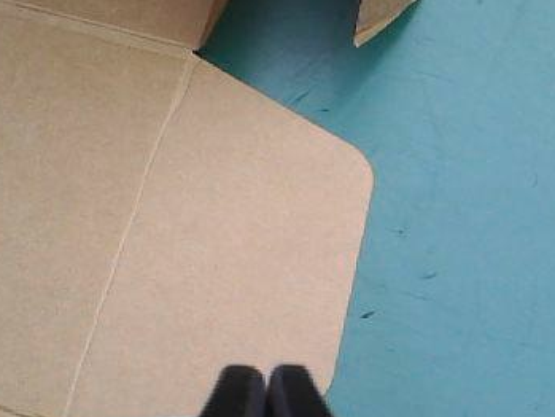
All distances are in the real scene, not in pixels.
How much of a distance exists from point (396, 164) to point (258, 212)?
69 millimetres

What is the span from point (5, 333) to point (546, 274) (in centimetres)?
22.8

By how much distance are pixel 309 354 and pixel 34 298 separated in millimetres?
114

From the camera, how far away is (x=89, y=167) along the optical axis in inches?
13.52

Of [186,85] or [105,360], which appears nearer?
[105,360]

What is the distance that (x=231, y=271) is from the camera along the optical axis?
331mm

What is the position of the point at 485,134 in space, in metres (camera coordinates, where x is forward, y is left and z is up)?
(0.373, -0.098, 0.035)

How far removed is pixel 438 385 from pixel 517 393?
0.03 metres

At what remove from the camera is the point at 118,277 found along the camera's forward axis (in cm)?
32.4

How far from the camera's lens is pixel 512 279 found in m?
0.34

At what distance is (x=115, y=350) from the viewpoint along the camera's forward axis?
12.27 inches

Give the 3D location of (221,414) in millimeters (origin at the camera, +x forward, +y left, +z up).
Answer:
(100, 7, -26)

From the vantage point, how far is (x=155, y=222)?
1.103 feet

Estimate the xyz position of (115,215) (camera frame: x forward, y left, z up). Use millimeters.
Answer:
(336, 70, -3)

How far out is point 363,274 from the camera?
337 mm

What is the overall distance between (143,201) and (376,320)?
0.11 meters

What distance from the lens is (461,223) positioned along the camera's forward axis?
1.155 ft

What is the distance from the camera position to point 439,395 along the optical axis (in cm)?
31.9

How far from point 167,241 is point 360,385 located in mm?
100
